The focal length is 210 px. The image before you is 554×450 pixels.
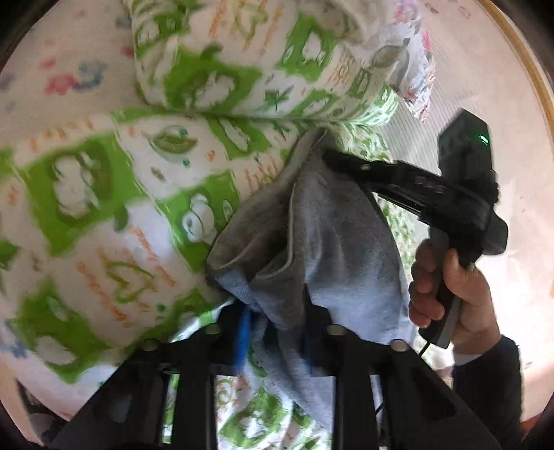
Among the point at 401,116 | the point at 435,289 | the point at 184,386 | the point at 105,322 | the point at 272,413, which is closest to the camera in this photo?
the point at 184,386

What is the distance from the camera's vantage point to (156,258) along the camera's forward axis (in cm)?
9.3

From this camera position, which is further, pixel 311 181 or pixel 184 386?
pixel 311 181

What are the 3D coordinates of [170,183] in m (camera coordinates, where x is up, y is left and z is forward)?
(0.026, 0.054, 0.100)

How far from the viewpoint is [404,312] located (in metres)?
0.163

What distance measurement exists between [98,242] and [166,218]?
3.8 cm

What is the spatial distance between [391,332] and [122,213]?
22.2cm

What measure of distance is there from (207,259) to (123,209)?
0.052m

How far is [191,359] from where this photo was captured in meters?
0.063

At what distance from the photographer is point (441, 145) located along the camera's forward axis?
0.402ft

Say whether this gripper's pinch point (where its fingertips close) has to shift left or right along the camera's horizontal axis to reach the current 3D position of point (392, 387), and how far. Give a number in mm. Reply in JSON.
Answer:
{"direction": "right", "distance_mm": 42}

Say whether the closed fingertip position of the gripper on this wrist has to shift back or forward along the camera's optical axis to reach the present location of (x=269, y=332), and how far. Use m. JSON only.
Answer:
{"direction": "back", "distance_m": 0.024}

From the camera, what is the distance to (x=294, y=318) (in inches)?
3.69

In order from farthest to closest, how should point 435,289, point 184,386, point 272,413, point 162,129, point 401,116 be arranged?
point 401,116, point 435,289, point 272,413, point 162,129, point 184,386

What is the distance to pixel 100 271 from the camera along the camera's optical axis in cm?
7.3

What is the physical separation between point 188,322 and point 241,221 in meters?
0.064

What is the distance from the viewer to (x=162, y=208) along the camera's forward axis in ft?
0.318

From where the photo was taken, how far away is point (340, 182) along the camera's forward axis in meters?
0.154

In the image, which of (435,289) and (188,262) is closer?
(188,262)

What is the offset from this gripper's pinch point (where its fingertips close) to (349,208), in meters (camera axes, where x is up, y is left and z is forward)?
(0.053, -0.054, 0.016)

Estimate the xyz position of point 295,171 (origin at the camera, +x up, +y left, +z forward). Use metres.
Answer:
(0.044, -0.015, 0.148)

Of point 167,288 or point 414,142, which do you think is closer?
point 167,288

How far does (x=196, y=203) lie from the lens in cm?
10.9

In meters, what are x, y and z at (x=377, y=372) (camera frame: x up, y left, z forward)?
(-0.054, -0.040, 0.062)

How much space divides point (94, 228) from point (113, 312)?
40mm

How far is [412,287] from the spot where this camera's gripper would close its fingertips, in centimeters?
13.1

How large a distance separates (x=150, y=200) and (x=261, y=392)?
14.2 cm
